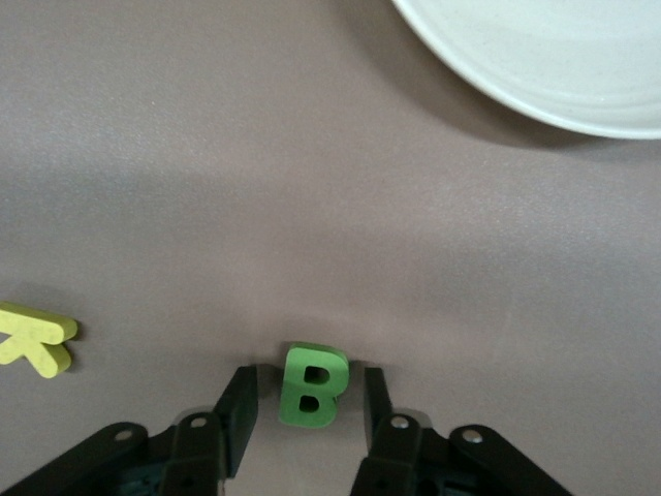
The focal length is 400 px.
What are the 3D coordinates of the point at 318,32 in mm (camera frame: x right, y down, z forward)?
(-6, -80, 146)

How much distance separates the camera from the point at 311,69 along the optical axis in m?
0.147

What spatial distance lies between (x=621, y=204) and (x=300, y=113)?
0.129m

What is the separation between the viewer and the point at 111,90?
14.6 cm

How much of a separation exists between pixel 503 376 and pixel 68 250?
0.178 m

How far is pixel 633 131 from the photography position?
12.6 centimetres

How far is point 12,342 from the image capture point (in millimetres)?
148

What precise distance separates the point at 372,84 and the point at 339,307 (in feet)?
0.279

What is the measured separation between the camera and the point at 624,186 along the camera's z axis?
0.154 m

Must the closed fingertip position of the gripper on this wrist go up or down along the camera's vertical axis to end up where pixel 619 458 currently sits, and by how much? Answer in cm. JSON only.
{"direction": "down", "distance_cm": 2.4}

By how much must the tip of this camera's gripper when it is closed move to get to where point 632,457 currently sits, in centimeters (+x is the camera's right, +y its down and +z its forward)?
(13.5, 2.3, 0.2)

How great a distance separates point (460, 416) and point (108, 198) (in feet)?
0.533

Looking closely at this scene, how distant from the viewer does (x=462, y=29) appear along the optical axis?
5.32 inches

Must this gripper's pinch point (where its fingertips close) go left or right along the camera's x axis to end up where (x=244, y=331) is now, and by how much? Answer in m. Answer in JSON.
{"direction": "left", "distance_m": 0.025}

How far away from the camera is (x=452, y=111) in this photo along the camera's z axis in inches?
5.89

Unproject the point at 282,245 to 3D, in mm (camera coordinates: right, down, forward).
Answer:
(-20, -3, 154)

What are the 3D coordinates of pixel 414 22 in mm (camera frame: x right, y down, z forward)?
(25, -71, 122)

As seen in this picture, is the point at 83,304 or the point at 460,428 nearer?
the point at 460,428

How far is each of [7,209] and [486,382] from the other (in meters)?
0.198

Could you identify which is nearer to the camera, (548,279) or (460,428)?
(460,428)

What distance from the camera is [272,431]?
161 millimetres

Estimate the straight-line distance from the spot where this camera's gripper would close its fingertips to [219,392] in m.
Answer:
0.036

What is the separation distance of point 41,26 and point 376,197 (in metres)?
0.136

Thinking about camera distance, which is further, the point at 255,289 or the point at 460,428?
the point at 255,289

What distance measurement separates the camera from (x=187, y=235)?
0.152m
